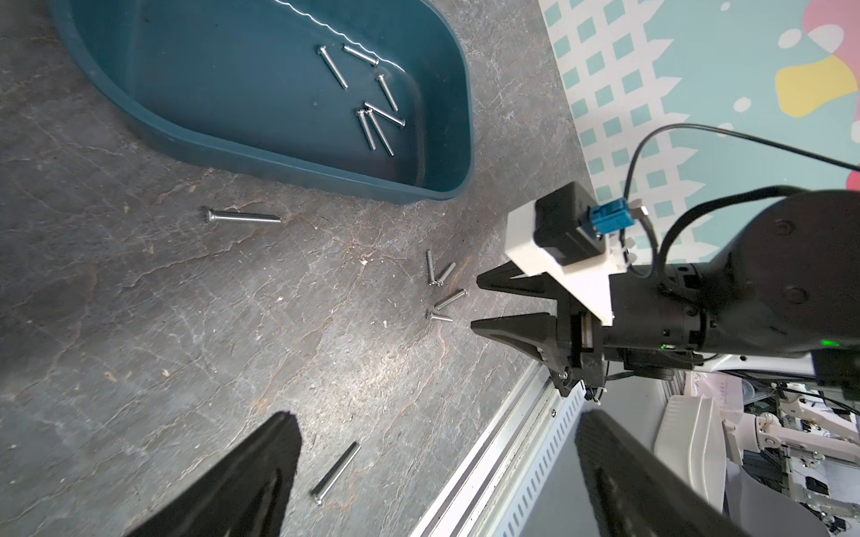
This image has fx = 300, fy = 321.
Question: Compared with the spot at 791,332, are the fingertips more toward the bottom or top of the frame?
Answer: The fingertips are closer to the bottom edge than the spot at 791,332.

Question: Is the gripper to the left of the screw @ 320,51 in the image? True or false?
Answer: false

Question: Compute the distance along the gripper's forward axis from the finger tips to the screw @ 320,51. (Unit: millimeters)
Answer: The screw @ 320,51 is 232 millimeters ahead.

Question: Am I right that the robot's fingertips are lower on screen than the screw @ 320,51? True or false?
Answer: True.

